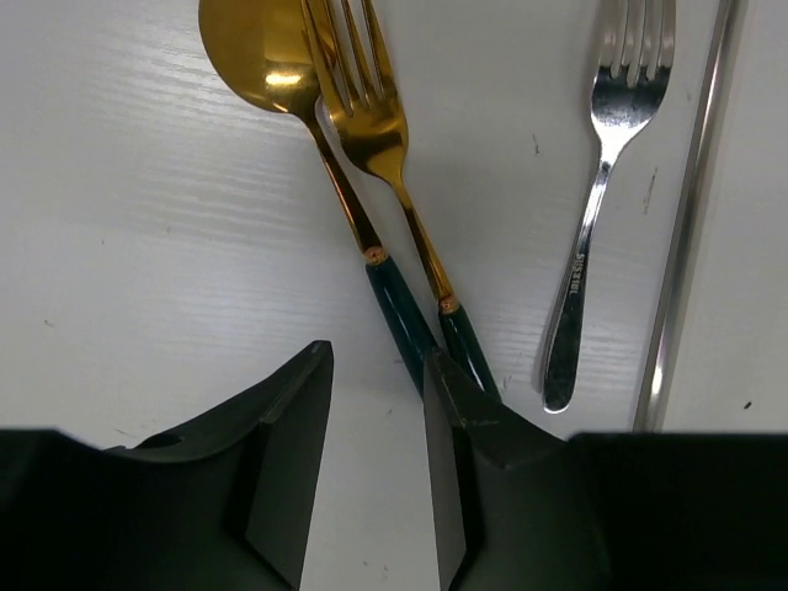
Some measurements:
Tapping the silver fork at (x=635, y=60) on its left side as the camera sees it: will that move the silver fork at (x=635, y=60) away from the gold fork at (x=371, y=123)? yes
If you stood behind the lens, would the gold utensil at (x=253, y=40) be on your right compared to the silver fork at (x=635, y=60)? no
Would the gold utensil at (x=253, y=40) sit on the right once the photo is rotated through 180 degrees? yes
